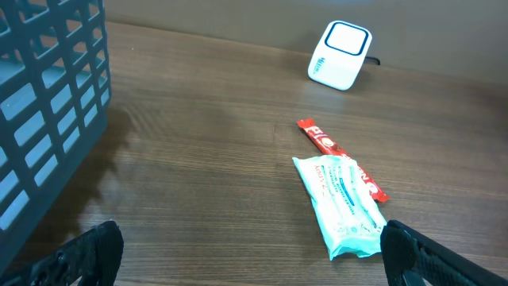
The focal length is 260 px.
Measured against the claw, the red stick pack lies right.
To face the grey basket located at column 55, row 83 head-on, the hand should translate 15 centimeters left and 3 centimeters up.
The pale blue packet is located 19 centimeters from the end effector's fingertips.
